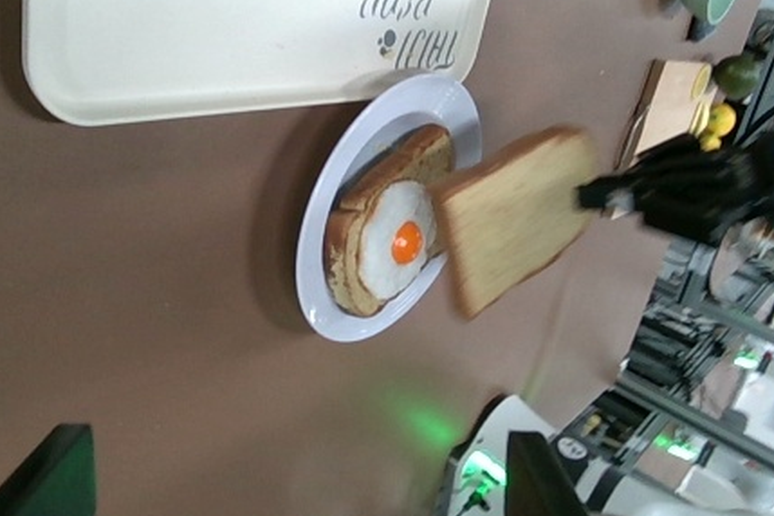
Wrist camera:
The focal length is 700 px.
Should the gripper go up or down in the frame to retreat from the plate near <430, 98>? down
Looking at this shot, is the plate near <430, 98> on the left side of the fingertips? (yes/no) no
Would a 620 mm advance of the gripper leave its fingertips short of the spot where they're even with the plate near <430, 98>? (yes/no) no
